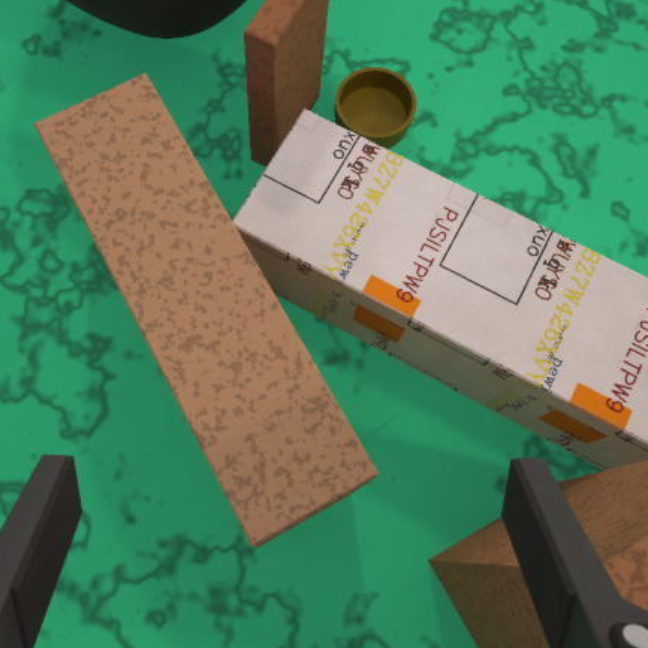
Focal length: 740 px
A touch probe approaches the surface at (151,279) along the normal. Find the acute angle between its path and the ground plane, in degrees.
90°

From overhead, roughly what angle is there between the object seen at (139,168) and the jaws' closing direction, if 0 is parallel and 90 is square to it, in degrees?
61°

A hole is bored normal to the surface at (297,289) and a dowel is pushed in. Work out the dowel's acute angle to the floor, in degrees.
0°

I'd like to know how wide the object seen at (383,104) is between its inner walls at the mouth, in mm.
34 millimeters

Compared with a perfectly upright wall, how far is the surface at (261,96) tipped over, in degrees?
0°

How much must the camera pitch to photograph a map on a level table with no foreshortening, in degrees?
17°

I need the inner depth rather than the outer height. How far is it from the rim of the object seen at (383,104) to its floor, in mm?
12 millimeters

